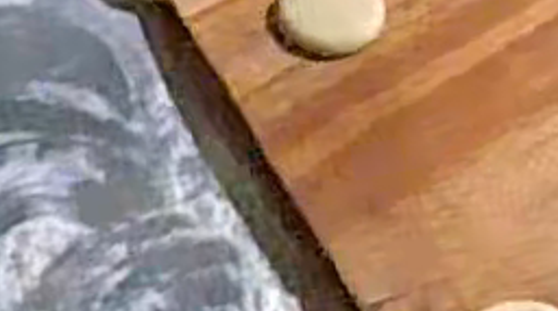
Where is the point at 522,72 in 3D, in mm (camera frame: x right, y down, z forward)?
(128, -44, 687)

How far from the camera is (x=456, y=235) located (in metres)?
0.641

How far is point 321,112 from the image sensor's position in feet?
2.203

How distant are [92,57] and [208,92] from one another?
7.1cm

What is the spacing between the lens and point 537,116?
67.4 cm

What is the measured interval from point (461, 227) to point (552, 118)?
0.081m

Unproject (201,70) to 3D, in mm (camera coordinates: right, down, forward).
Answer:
(-42, -46, 725)

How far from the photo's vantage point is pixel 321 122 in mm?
668

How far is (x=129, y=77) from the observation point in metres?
0.732

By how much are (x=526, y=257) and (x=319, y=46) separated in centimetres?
16.0

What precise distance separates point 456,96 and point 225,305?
162mm

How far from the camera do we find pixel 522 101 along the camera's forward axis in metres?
0.678

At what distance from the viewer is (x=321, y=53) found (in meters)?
0.698

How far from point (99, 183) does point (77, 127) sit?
3.8 cm

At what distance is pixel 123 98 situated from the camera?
72.5 centimetres

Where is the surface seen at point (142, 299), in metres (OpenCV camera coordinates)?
(-0.067, 0.071, 0.655)

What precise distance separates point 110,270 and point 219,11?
157mm

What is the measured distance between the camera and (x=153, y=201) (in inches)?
27.10
